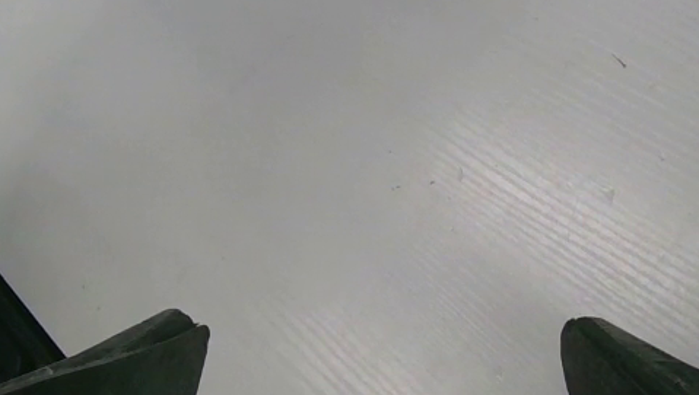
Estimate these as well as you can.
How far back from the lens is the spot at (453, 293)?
It's 11.3 in away.
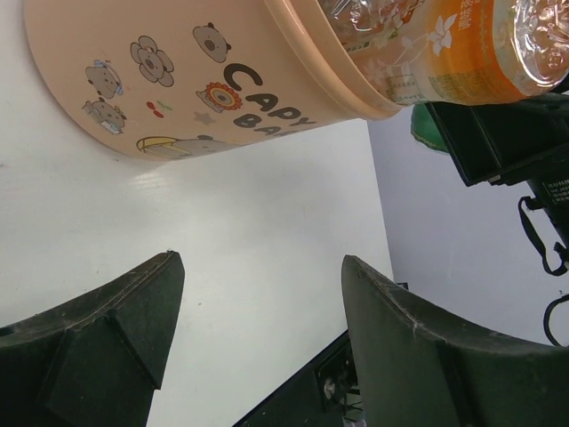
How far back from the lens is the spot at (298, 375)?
It's 21.0 in away.
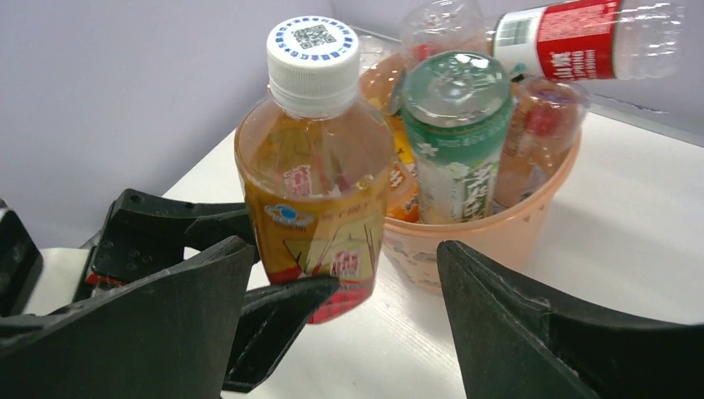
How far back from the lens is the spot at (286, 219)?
It's 5.6 in away.
